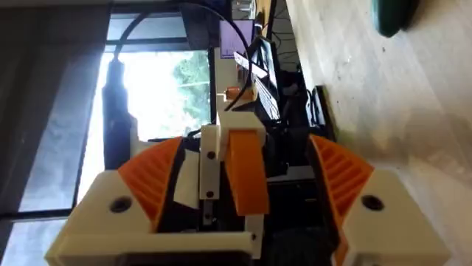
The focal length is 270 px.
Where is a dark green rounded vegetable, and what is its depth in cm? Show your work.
Position in the image: (398, 15)
Edges: (373, 18), (411, 18)
Apparent size = 411 - 373 = 38 px
Real size ≈ 3.2 cm
Depth = focal length * real size / apparent size = 270 * 3.2 / 38 = 22.7 cm
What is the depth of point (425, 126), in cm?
22.6
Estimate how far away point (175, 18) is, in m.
2.56
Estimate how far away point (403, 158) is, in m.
0.26
